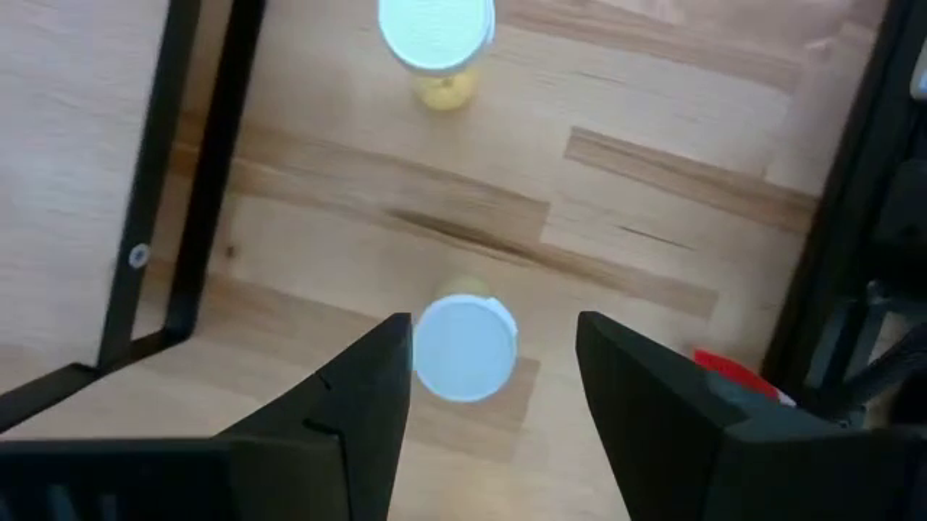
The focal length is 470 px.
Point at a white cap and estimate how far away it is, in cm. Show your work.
Location: (465, 339)
Edge pixels: (464, 295), (464, 401)
Apparent size = 401 − 295 = 106 px
Physical size ≈ 2.6 cm
Distance from the camera = focal length × physical size / apparent size = 470 × 2.6 / 106 = 11.5 cm
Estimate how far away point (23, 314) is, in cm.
13.9
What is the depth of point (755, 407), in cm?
6.6
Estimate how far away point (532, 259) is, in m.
0.174
